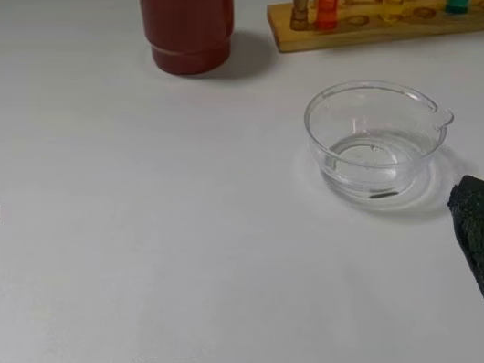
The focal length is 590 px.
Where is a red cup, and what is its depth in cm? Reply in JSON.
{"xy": [176, 36], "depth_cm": 47.4}
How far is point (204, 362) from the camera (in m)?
0.31
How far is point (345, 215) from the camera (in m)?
0.38
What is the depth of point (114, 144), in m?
0.45
